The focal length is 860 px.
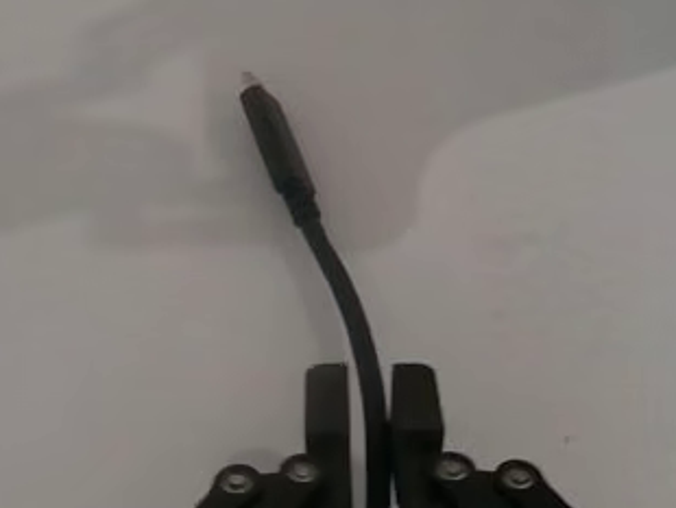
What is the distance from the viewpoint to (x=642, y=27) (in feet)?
0.77

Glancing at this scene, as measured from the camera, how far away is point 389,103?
0.23 meters

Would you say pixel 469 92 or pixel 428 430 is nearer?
pixel 428 430

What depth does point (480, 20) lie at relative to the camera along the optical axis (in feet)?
0.77

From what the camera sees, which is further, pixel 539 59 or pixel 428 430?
pixel 539 59

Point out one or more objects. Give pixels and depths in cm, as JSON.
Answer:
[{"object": "plug", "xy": [273, 134], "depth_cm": 21.0}]

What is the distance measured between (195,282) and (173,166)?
0.102 ft

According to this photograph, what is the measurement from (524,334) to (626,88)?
0.07m

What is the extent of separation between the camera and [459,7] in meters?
0.24

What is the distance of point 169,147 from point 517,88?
9.1 centimetres

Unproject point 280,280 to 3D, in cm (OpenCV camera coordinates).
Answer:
(-1.4, 0.7, 20.9)

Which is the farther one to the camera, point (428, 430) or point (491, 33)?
point (491, 33)

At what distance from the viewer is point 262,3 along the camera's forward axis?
0.23 metres

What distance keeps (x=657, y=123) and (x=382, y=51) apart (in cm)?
7.4

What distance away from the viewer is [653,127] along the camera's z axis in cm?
22.5

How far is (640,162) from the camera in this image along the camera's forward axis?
22.1 cm

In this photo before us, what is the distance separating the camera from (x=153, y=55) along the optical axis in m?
0.23

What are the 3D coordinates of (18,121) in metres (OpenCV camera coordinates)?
(-0.081, -0.034, 0.222)
